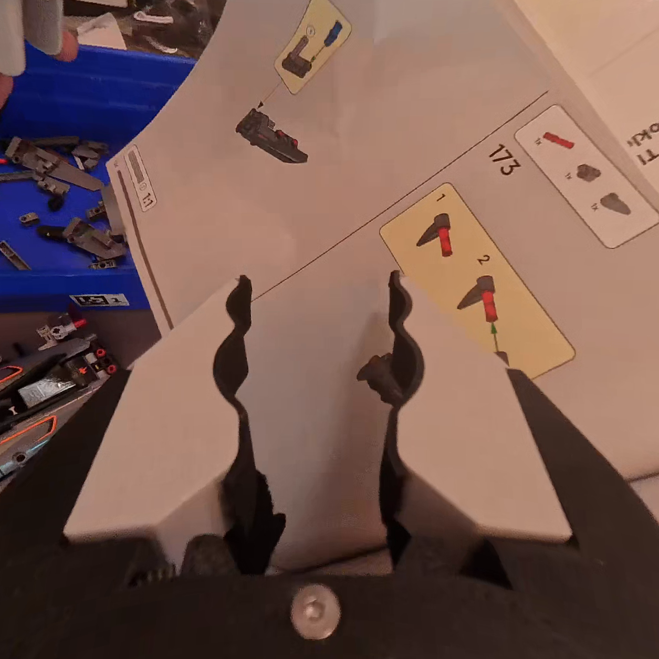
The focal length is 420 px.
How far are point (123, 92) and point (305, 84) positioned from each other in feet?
0.945

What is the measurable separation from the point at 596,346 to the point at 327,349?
9.3 centimetres

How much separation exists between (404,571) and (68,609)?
1.69 inches

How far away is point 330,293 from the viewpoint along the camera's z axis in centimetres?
17.5

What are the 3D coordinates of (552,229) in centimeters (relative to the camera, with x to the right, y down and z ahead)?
(7.3, -3.3, 14.0)

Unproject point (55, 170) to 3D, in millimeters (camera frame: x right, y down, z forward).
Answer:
(-268, -156, 403)

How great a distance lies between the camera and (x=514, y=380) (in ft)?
0.298

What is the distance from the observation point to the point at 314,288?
17.9 centimetres

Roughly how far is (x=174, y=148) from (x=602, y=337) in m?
0.214

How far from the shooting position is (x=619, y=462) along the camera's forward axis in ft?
0.425

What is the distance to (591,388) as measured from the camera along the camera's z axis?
0.435 feet

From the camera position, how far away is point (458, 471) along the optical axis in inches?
2.82

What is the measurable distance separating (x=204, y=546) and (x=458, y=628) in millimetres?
34

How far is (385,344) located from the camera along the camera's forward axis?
0.162 meters

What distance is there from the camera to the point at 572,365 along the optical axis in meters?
0.135

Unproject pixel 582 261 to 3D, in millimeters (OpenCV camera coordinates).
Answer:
(81, -22, 136)

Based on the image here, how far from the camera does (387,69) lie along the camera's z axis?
16.7cm
